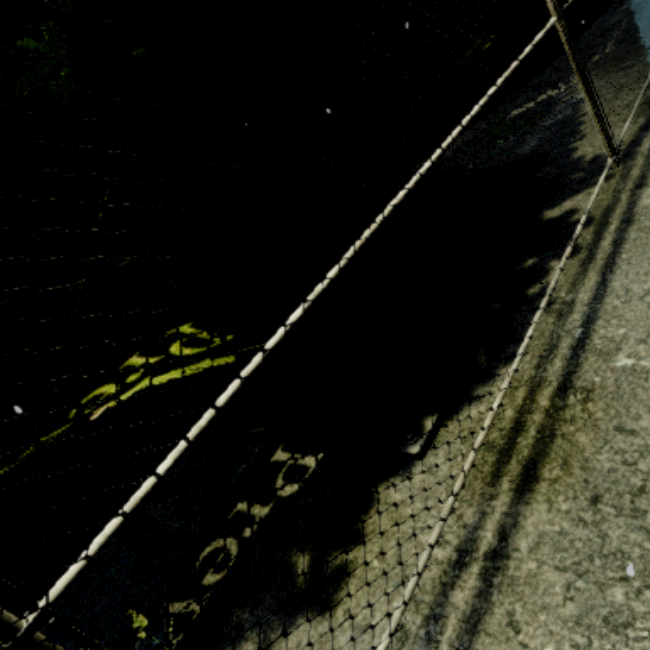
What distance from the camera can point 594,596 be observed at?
7.49 ft

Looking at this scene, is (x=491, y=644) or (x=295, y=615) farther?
(x=295, y=615)

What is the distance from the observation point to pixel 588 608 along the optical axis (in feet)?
7.42

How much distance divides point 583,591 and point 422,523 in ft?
3.08

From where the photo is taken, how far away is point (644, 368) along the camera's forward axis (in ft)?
9.66

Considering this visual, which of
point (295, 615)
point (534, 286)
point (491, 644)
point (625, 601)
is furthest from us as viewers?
point (534, 286)

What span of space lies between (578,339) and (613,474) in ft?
3.23

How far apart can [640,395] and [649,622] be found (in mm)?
1203

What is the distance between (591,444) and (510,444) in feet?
1.47

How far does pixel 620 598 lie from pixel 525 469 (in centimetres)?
77

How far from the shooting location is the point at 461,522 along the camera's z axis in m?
2.91

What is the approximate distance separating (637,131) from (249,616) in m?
5.41

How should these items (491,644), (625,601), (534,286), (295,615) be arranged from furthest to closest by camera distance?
(534,286) > (295,615) > (491,644) > (625,601)

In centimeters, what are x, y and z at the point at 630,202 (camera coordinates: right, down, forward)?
(256, -103, 418)

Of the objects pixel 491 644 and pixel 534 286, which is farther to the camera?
pixel 534 286

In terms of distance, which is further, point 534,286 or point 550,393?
point 534,286

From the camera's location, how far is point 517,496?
2.80 metres

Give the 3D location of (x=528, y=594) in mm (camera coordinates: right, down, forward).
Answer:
(928, 1200, 2427)

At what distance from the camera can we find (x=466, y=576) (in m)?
2.66

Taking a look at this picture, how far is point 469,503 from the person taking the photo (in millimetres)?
2960

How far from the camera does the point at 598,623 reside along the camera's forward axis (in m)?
2.20

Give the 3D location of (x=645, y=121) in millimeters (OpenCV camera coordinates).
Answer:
(3345, -2128, 5110)

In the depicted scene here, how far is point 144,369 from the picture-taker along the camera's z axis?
340 cm
